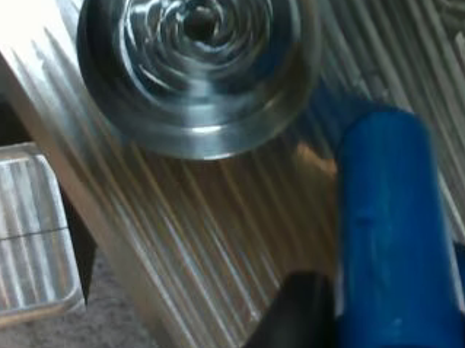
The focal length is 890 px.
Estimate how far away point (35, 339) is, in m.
0.220
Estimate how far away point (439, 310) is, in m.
0.100
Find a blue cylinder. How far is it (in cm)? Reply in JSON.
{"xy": [404, 316], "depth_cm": 9.8}
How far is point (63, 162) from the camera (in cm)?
15.3
